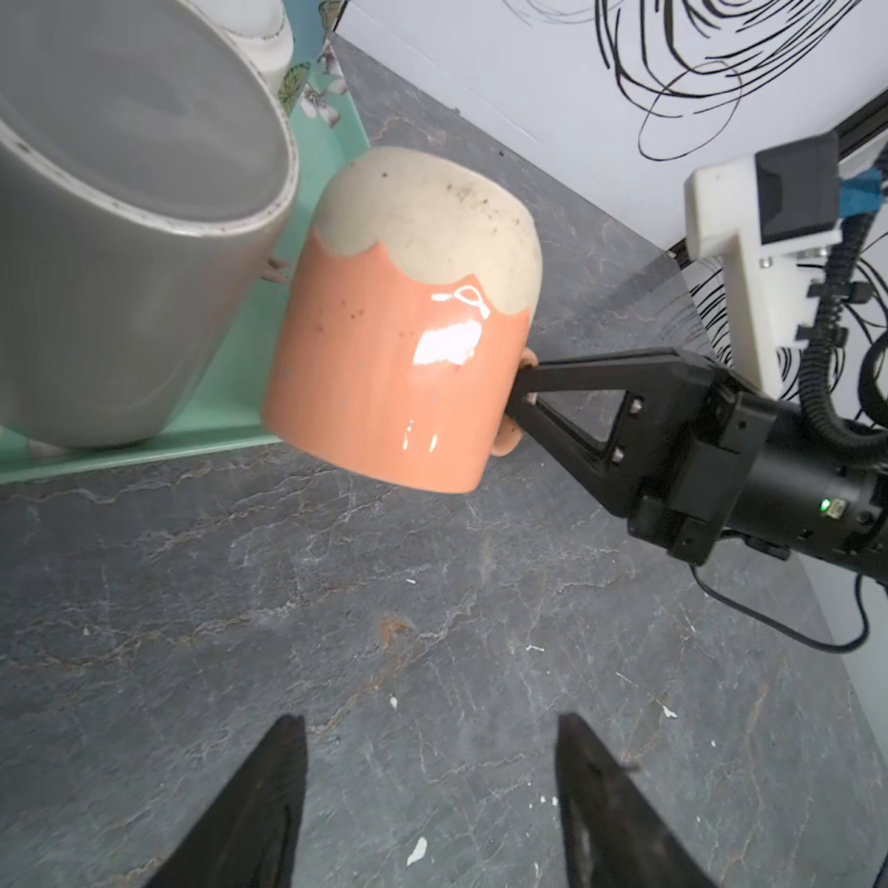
[INFO] object width the mug at 414,291 (millimeters): 88
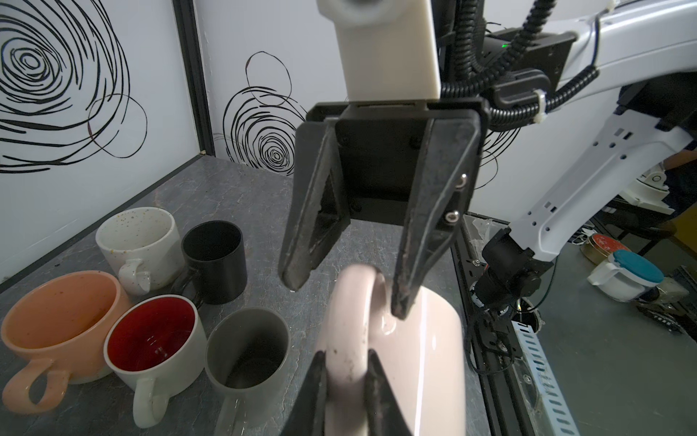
[INFO] object width the black mug at 214,242 (millimeters): 90
